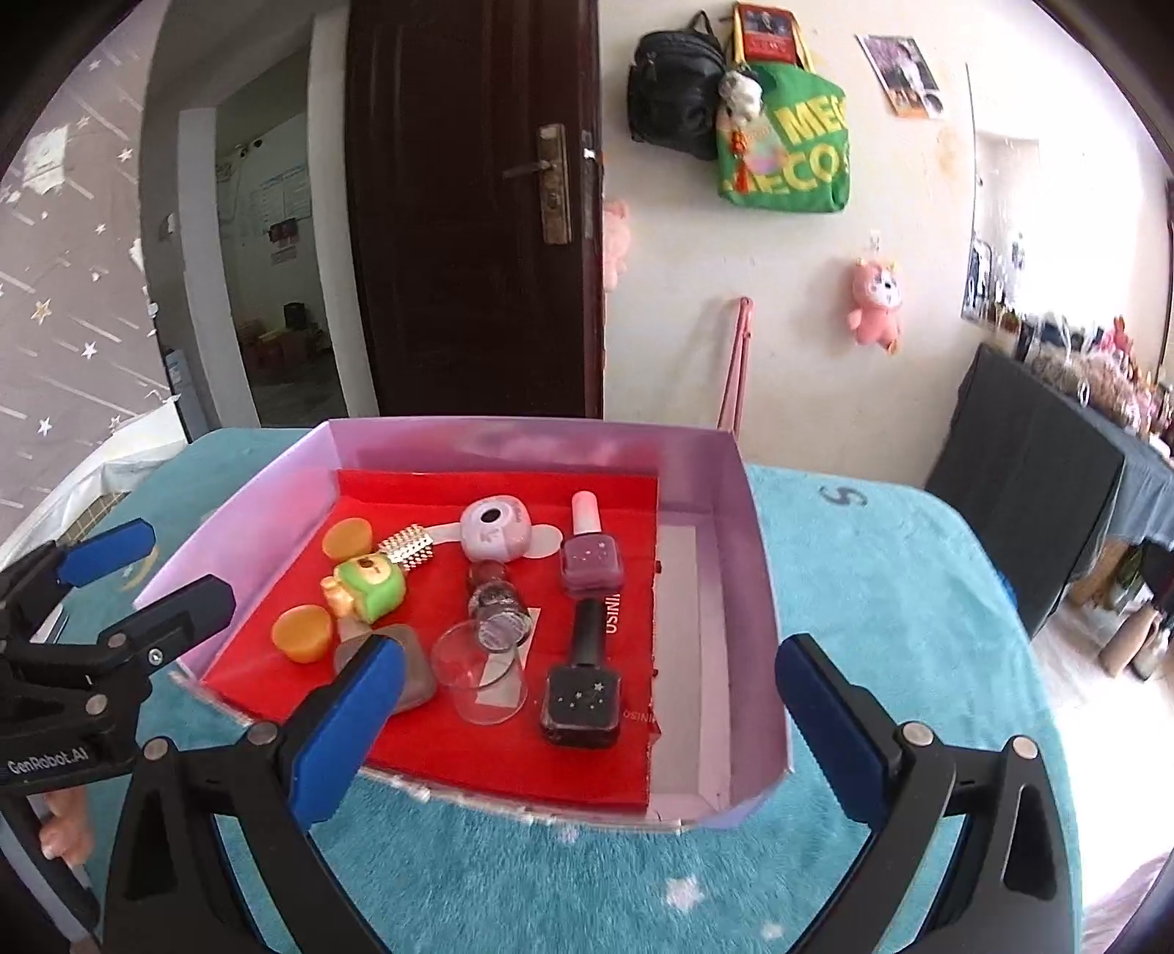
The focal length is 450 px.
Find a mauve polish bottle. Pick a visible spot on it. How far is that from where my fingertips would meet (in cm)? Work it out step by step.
Where the fingertips would meet: at (592, 633), depth ≈ 12.9 cm
Mauve polish bottle: at (593, 568), depth ≈ 24.4 cm
Ahead = object depth - fingertip depth = 24.4 - 12.9 = 11.5 cm
Right of the fingertips ≈ 0.1 cm
Down from the fingertips ≈ -0.5 cm
Total distance = √(ahead² + right² + down²) = √(11.5² + 0.1² + (-0.5)²) = 11.5 cm
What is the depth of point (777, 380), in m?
1.143
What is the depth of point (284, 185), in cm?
267.8
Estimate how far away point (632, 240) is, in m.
1.009
